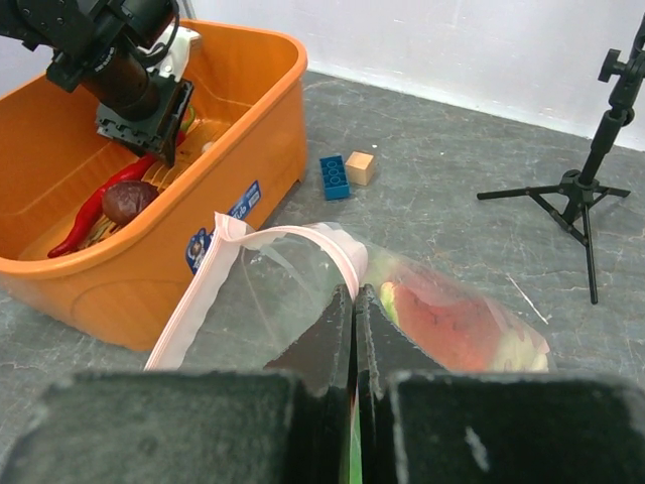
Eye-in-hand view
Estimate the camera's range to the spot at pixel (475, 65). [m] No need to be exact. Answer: 0.64
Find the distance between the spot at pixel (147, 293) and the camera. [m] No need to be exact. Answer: 0.38
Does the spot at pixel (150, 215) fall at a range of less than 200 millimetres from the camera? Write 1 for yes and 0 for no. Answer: 0
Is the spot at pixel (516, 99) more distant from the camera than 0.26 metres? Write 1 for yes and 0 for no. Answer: 1
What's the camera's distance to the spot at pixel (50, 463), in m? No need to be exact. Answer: 0.03
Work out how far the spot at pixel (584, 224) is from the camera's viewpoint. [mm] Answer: 434
